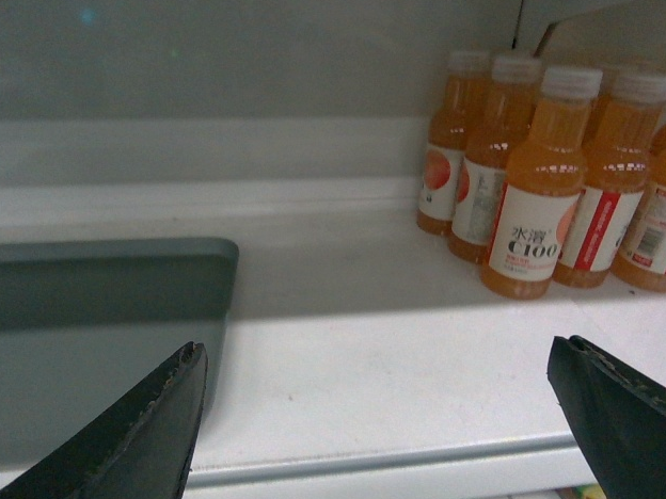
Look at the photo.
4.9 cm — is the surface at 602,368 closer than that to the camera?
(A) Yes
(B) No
(B)
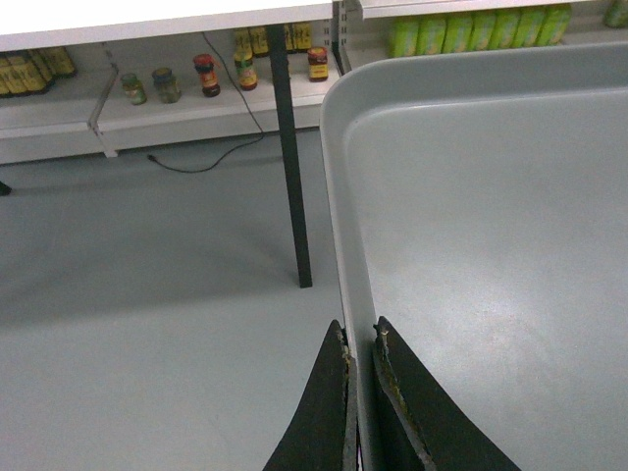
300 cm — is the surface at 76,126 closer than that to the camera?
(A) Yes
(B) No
(A)
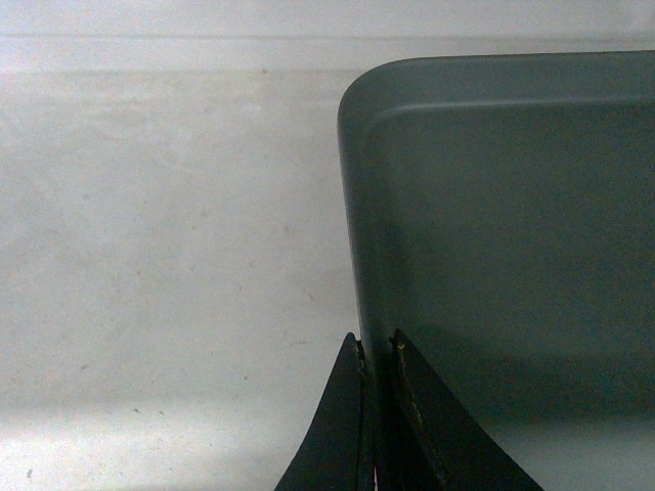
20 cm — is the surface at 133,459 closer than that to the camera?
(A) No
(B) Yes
(B)
